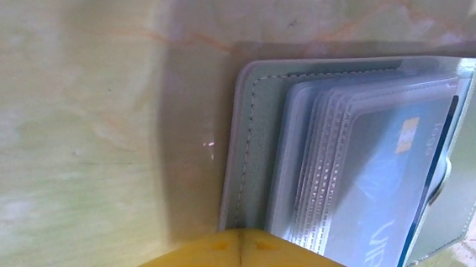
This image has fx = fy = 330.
How much higher or lower than the tool line is the sleeved credit cards at (380,174), as seen by the wrist camera in mm? -> 11 up
How far ahead of the fingertips is the sleeved credit cards at (380,174), measured along the gripper's pointing direction in mm? -> 11
how much do we shift the wrist sideways to center the fingers on the sleeved credit cards at (380,174)
[mm] -> 42 right
